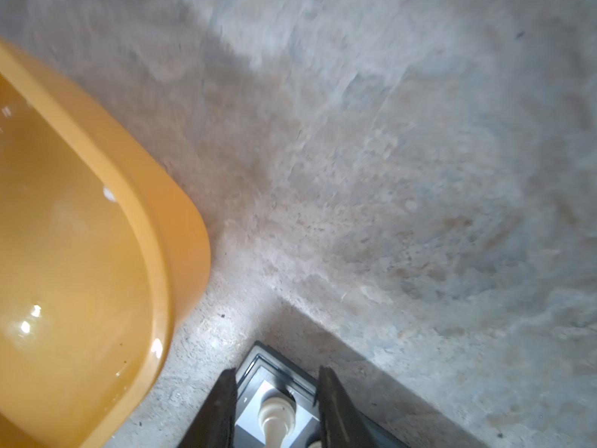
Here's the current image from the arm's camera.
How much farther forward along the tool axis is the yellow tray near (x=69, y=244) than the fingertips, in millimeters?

68 millimeters.

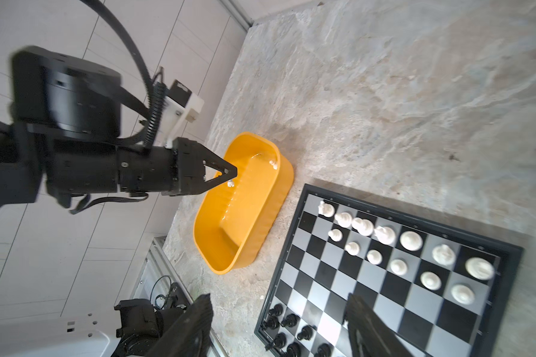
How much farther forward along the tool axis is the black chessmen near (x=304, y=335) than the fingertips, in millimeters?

104 millimeters.

